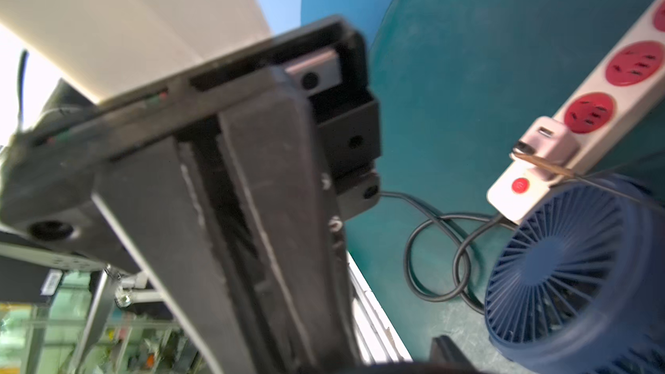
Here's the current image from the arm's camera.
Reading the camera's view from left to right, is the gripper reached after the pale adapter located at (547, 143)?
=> no
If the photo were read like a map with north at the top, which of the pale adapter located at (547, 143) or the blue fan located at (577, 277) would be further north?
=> the pale adapter
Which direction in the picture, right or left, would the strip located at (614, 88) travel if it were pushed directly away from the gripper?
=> right
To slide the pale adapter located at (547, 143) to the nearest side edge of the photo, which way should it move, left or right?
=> right
